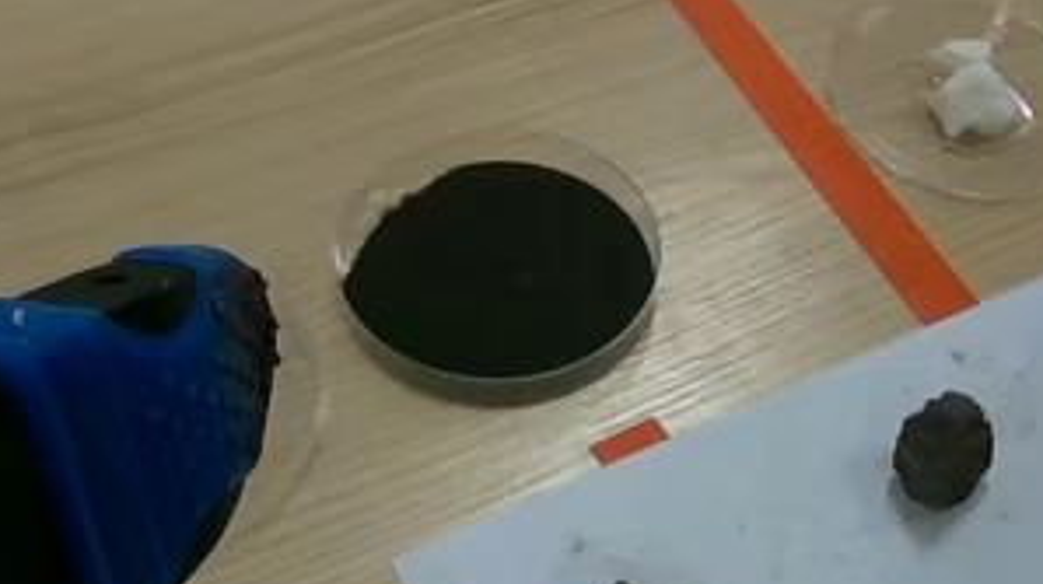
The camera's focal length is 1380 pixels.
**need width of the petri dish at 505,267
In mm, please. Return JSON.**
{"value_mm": 87}

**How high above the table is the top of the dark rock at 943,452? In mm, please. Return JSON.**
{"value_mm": 21}

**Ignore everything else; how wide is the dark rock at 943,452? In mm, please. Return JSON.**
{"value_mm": 27}

